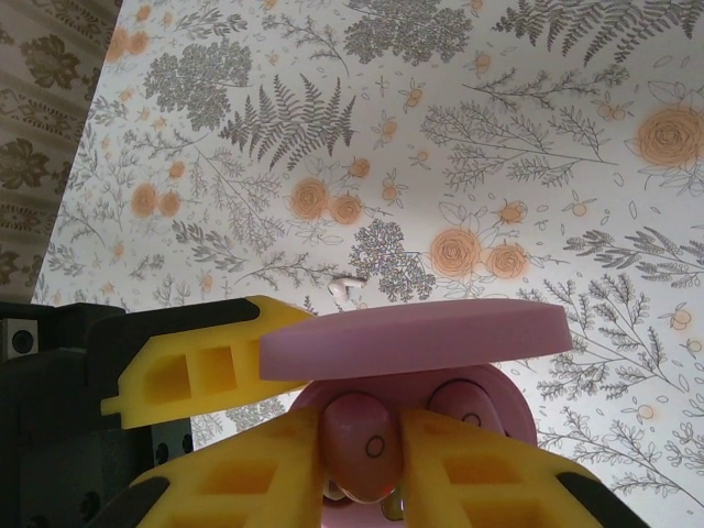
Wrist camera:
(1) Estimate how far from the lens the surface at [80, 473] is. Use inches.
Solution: 4.2
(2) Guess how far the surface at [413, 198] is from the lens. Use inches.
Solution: 14.7
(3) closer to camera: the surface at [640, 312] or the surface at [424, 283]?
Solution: surface at [640, 312]
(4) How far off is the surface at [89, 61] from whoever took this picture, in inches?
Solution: 23.7
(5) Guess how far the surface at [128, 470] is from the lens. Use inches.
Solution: 4.8
